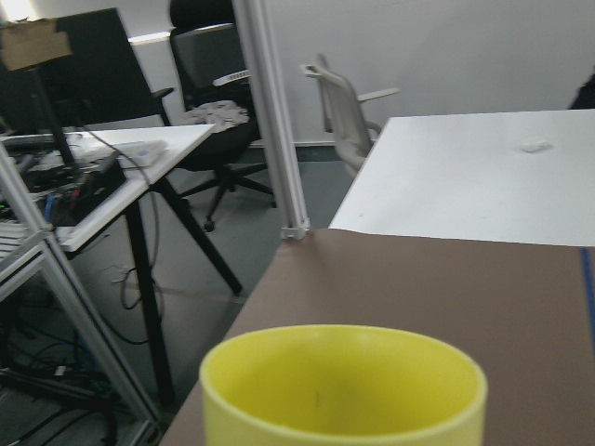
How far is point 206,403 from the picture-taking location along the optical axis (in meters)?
0.106

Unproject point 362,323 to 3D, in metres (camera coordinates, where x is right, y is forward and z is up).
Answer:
(0.079, 0.534, -0.121)

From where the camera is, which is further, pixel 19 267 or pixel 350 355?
pixel 19 267

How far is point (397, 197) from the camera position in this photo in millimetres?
856

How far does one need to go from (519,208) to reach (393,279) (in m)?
0.304

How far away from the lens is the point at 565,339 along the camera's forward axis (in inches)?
17.75

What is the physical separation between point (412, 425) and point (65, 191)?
1071 mm

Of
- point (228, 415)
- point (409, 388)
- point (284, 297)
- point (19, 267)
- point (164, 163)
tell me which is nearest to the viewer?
point (228, 415)

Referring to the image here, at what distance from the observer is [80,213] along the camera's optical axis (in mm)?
1027

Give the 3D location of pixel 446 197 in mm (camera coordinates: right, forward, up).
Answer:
(283, 823, 53)

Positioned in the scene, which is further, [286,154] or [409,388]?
[286,154]

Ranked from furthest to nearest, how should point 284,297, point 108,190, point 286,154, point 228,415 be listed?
point 108,190, point 286,154, point 284,297, point 228,415

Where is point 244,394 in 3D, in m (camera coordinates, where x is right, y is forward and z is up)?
(-0.016, 0.133, -0.052)

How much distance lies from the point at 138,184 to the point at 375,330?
1.119m

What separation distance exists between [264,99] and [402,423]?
58.6 cm

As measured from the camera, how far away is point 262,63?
0.633 m

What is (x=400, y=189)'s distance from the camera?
2.896 ft

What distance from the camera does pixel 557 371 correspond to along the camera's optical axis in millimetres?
422

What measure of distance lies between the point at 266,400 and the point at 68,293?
97.4cm

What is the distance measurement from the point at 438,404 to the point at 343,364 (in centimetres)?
3.4

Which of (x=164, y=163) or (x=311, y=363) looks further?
(x=164, y=163)

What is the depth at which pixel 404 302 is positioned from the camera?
54.8 centimetres

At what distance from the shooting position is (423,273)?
589mm
